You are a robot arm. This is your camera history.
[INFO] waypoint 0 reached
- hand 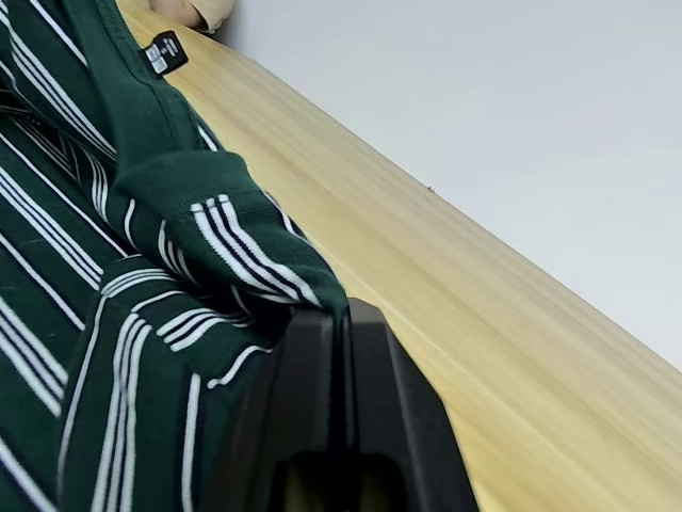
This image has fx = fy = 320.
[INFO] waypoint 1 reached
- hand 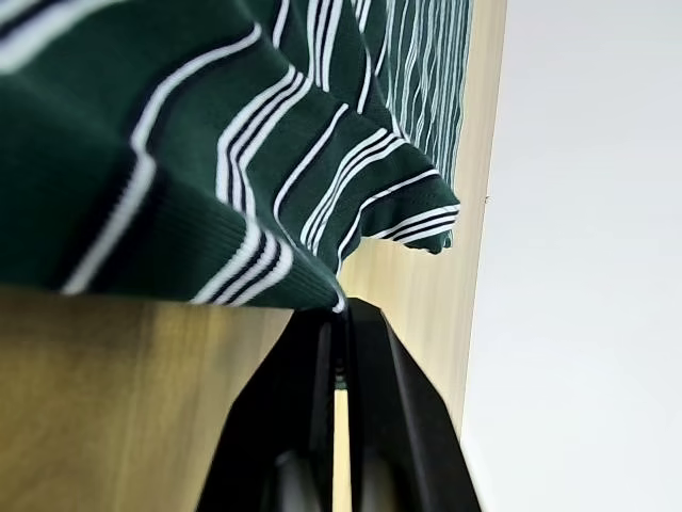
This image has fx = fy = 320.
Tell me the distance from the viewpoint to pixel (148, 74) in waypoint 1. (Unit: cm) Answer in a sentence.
The distance between the lens and pixel (148, 74) in waypoint 1 is 6.3 cm.

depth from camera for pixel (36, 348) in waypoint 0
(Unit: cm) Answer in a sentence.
From the look of it, pixel (36, 348) in waypoint 0 is 10.8 cm from the camera.

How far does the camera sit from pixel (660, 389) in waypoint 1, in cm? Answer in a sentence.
Pixel (660, 389) in waypoint 1 is at a depth of 55.7 cm.

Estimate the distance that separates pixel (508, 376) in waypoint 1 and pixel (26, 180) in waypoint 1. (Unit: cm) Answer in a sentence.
Pixel (508, 376) in waypoint 1 and pixel (26, 180) in waypoint 1 are 76.5 cm apart.

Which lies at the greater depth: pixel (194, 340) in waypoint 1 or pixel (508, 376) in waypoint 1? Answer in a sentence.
Of pixel (194, 340) in waypoint 1 and pixel (508, 376) in waypoint 1, the one with the larger depth is pixel (508, 376) in waypoint 1.

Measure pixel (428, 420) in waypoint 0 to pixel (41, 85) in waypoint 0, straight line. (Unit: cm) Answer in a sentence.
The actual distance between pixel (428, 420) in waypoint 0 and pixel (41, 85) in waypoint 0 is close to 21.8 cm.

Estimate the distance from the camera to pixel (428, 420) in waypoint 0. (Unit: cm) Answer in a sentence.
Pixel (428, 420) in waypoint 0 is at a depth of 6.0 cm.

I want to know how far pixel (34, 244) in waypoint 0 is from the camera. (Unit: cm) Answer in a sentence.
Pixel (34, 244) in waypoint 0 is at a depth of 13.4 cm.

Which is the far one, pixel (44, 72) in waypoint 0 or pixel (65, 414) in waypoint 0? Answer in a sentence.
Between pixel (44, 72) in waypoint 0 and pixel (65, 414) in waypoint 0, the one lying at greater depth is pixel (44, 72) in waypoint 0.

